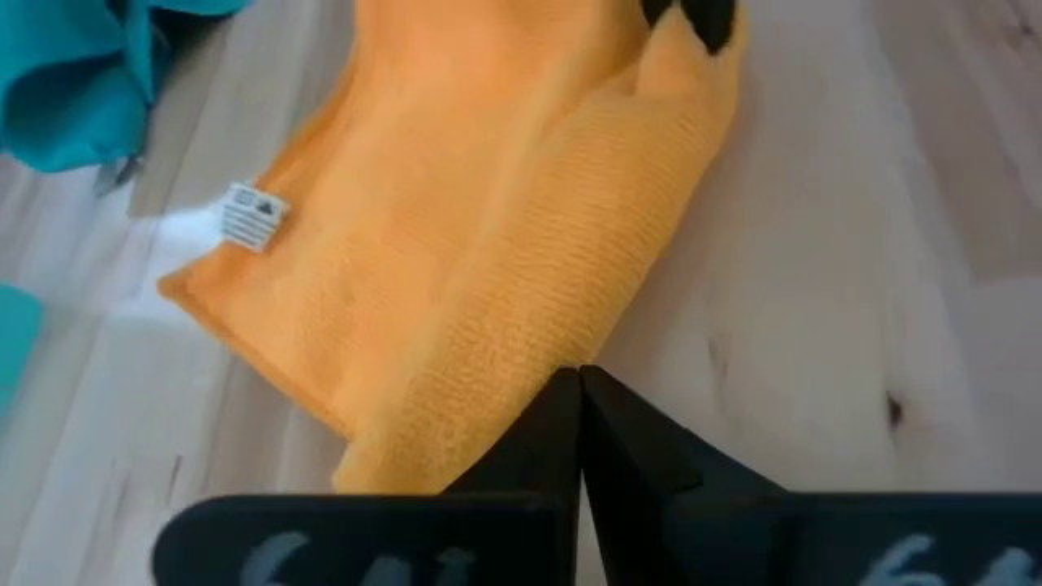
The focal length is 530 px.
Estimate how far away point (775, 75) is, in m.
0.144
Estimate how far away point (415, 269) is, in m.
0.162
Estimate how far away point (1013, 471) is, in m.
0.093
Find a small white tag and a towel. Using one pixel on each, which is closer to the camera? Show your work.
Small white tag: at (254, 210), depth ≈ 19.5 cm
Towel: at (485, 176), depth ≈ 16.6 cm
Depths: 16.6 < 19.5
Closer: towel
